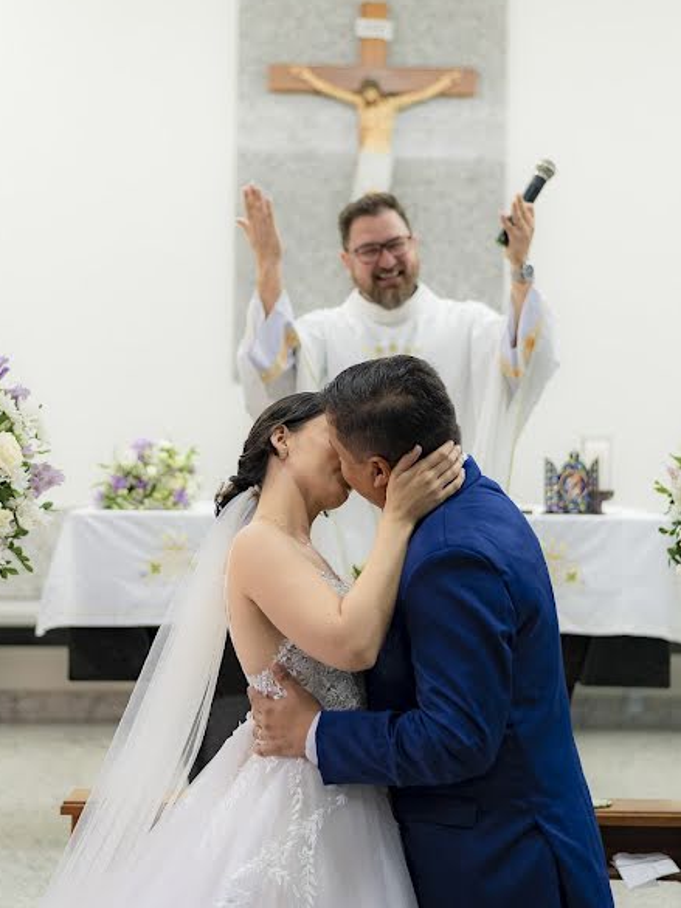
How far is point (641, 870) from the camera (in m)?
3.668
